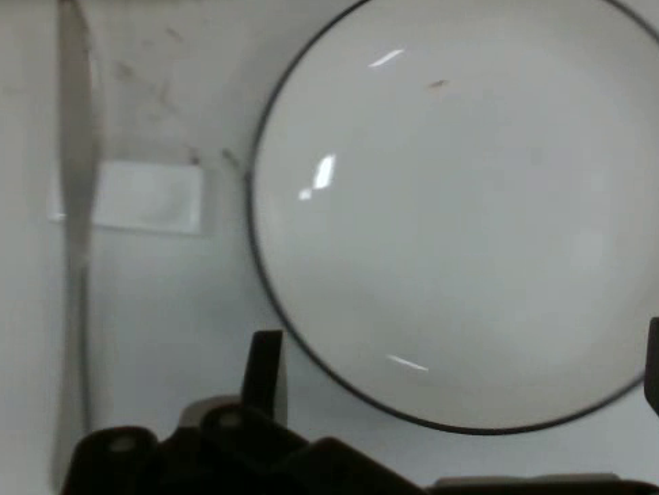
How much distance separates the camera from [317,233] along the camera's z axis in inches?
13.92

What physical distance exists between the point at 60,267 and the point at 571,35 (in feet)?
0.828

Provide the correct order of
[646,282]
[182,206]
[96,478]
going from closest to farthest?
[96,478], [646,282], [182,206]

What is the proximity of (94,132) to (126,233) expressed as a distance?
0.170ft

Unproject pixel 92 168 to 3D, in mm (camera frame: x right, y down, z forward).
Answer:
(-111, -37, 387)

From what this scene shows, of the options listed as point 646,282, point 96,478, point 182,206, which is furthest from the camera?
point 182,206

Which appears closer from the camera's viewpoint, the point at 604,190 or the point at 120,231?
the point at 604,190

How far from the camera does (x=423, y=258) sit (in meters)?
0.353

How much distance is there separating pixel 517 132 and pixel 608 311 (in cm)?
8.3

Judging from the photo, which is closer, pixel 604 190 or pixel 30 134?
pixel 604 190

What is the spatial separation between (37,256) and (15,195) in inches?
1.26

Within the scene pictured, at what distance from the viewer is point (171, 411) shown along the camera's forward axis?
14.94 inches

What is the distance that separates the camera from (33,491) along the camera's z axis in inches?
15.47

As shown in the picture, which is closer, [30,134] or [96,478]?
[96,478]

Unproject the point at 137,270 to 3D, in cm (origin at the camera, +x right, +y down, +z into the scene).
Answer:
(-9.0, 1.1, 38.4)

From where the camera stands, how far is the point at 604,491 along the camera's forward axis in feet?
0.370

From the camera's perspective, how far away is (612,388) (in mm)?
320

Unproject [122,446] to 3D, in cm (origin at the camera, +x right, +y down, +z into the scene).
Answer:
(-3.2, 3.1, 12.7)

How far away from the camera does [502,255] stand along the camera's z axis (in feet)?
1.141

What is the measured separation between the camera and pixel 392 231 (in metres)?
0.355

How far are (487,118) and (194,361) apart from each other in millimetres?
170

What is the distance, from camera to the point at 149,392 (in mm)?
382

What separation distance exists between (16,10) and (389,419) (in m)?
0.265
